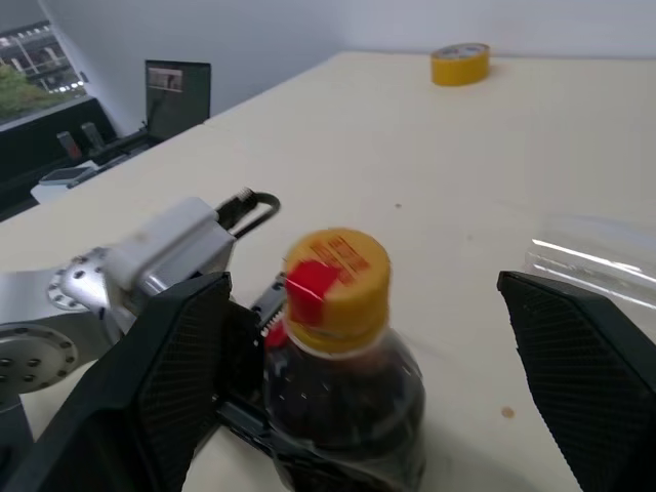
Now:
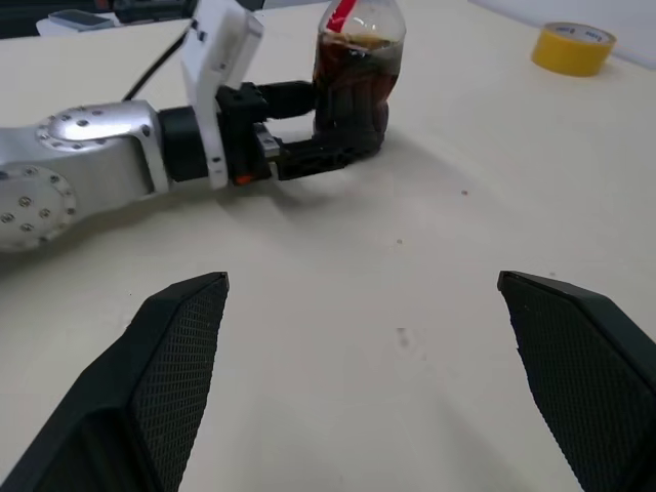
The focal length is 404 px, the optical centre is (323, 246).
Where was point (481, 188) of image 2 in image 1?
[411, 201]
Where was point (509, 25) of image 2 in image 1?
[409, 60]
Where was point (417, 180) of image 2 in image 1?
[360, 213]
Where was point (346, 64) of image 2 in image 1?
moved
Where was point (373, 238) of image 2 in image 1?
hidden
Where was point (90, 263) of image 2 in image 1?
hidden
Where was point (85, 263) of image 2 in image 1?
hidden
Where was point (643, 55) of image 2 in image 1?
[520, 49]
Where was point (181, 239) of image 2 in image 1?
hidden
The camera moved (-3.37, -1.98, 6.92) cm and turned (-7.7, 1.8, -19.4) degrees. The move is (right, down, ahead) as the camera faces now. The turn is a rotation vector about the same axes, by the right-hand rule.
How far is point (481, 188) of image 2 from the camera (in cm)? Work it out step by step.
In image 1: (411, 201)
Lens distortion: small
With the camera's turn undone = (411, 201) rotated by (7.7, -1.8, 19.4) degrees = (419, 177)
Parallax in x = 419 - 481 = -62 px
Pixels from centre = 419 - 323 = 96 px
Depth = (focal length * move right - pixels from centre * move ahead) / parallax = (404 * (-3.37) - 96 * 6.92) / (-62) = (-1361.48 - 664.32) / (-62) = -2025.8 / (-62) = 32.7 cm
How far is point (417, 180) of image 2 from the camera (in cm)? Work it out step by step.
In image 1: (360, 213)
Lens distortion: small
With the camera's turn undone = (360, 213) rotated by (7.7, -1.8, 19.4) degrees = (366, 171)
Parallax in x = 366 - 417 = -51 px
Pixels from centre = 366 - 323 = 43 px
Depth = (focal length * move right - pixels from centre * move ahead) / parallax = (404 * (-3.37) - 43 * 6.92) / (-51) = (-1361.48 - 297.56) / (-51) = -1659.04 / (-51) = 32.5 cm
